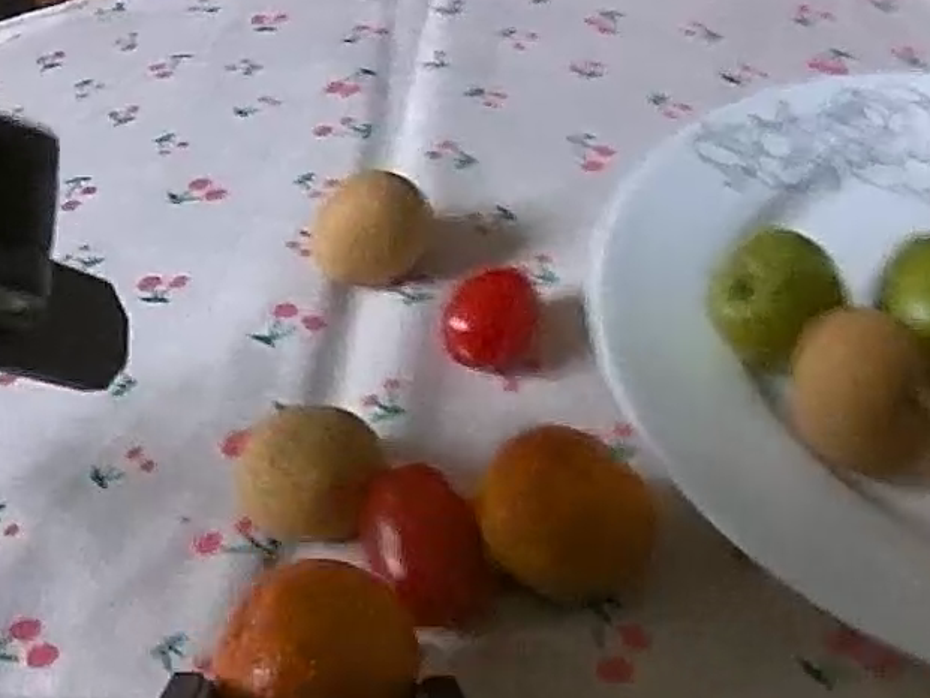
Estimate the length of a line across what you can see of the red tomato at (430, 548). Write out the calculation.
Physical span ≈ 3.0 cm
Edges: (372, 478), (481, 610)
Span in the image = sqrt((481 - 372)^2 + (610 - 478)^2) = 171 px
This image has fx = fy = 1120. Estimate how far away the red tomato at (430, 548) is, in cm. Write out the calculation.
Depth = focal length * physical span / span in the image = 1120 * 3.0 / 171 = 19.6 cm
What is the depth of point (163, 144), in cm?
33.7
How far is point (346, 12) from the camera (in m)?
0.378
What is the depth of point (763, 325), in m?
0.193
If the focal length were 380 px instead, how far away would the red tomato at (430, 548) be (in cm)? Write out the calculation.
Depth = focal length * physical span / span in the image = 380 * 3.0 / 171 = 6.7 cm
